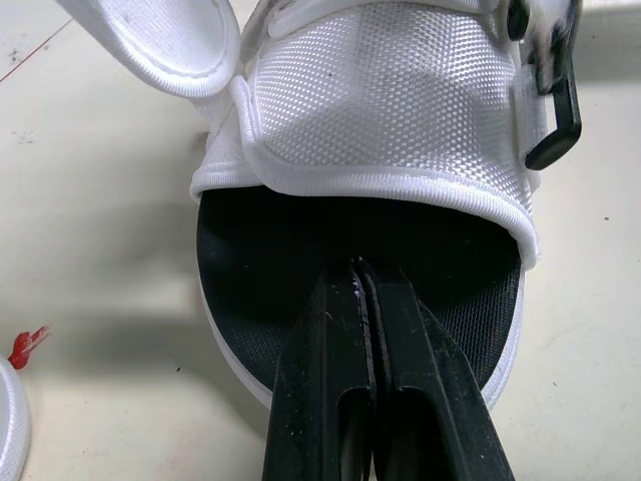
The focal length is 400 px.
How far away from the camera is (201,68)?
100mm

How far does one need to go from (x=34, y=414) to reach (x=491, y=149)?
0.420ft

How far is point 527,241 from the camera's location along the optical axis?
0.092m

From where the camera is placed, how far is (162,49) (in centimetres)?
9.0

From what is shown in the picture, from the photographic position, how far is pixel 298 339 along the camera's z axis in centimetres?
6.6

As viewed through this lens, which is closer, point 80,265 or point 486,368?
point 486,368

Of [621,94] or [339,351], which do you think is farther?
[621,94]

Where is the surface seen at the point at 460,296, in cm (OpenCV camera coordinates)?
(3.3, 1.3, 9.7)

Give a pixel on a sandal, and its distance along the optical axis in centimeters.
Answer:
(381, 111), 8.3 centimeters

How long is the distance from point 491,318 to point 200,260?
0.080 m

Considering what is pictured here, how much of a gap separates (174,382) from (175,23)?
8.8 cm

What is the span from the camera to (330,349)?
0.062m

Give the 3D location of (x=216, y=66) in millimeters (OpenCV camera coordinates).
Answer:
(-29, -47, 104)

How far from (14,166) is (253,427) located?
154 mm

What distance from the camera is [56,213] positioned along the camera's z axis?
0.144 metres

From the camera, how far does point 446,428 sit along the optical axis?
53 millimetres

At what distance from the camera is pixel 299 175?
0.082m

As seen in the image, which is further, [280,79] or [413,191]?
[280,79]
